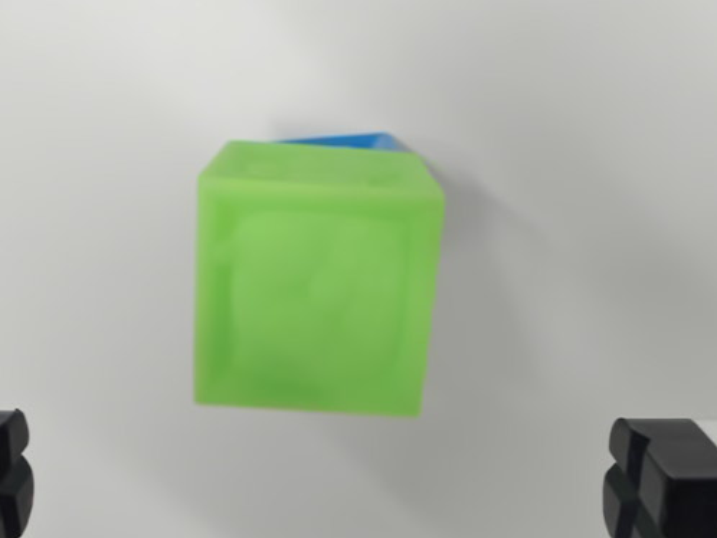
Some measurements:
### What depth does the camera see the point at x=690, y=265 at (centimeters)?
27.7

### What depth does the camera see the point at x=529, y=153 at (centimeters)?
26.1

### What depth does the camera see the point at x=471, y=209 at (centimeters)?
26.7

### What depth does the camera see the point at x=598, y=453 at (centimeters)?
30.0

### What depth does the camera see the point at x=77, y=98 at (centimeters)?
25.0

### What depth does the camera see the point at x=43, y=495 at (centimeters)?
29.9

